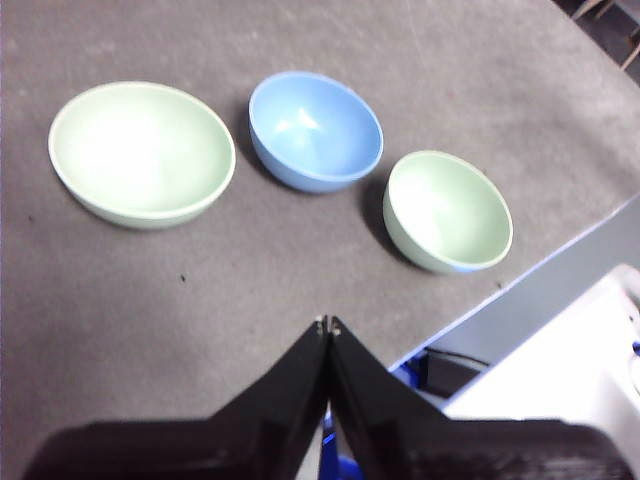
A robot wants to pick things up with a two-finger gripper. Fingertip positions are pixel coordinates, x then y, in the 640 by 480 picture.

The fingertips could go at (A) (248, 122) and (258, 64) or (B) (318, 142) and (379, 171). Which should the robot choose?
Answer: B

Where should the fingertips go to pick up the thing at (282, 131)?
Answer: [[310, 141], [388, 165]]

